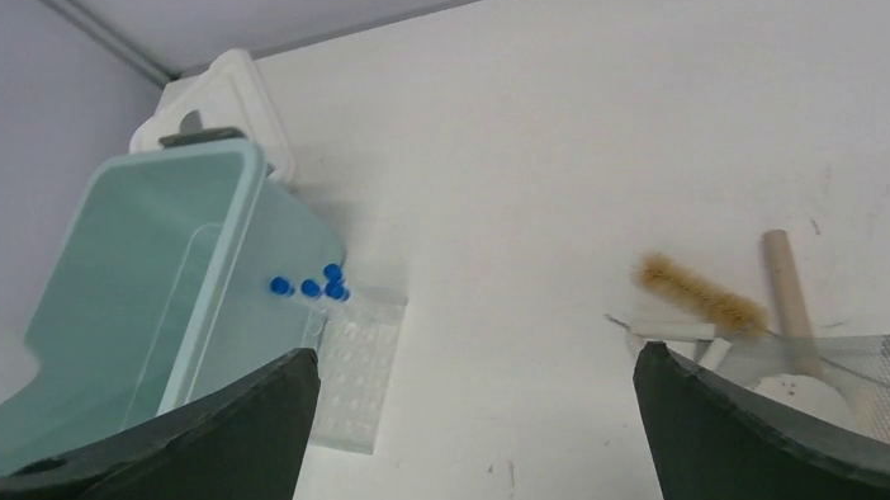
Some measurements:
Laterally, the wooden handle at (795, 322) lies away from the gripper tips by 0.190 metres to the right.
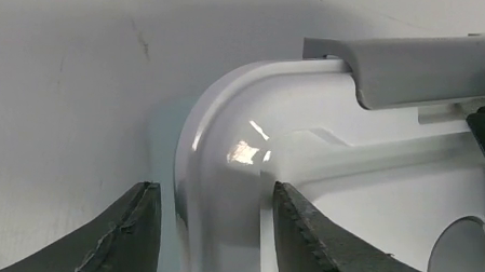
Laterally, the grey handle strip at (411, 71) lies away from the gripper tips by 0.068 metres to the right.
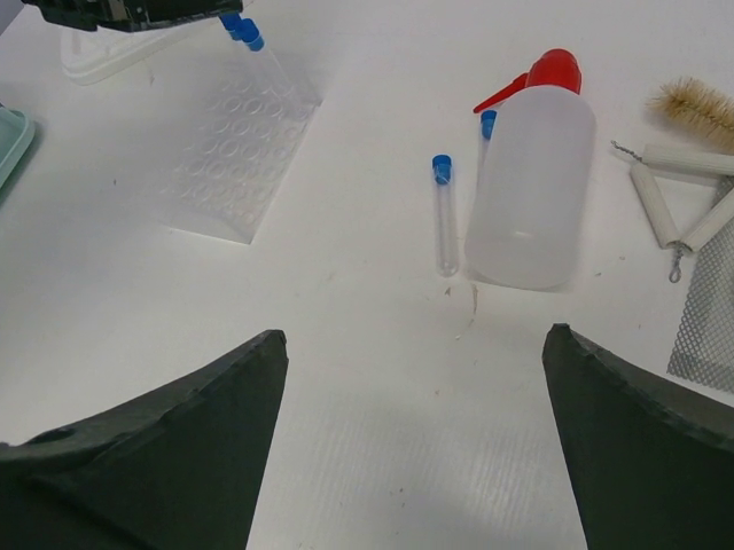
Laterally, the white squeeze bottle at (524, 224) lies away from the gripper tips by 0.053 metres to the right.
